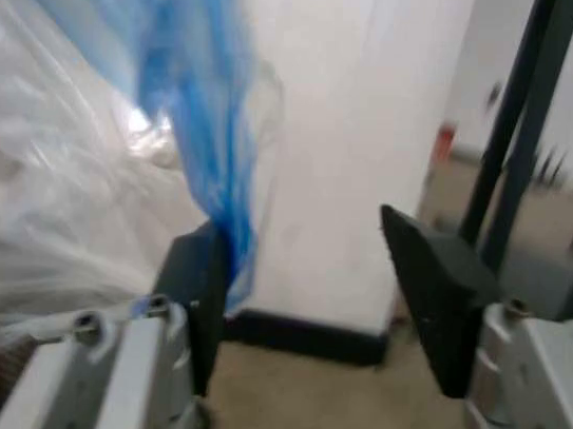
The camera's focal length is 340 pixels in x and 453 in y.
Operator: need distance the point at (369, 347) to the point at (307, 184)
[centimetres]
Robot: ~23.2 cm.
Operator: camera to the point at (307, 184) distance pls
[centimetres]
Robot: ~47.7 cm.
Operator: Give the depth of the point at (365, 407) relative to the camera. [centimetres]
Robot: ~49.9 cm.
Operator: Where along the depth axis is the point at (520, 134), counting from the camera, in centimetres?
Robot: ~69.6 cm.
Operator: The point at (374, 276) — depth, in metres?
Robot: ~0.521 m.
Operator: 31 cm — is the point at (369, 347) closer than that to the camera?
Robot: No.
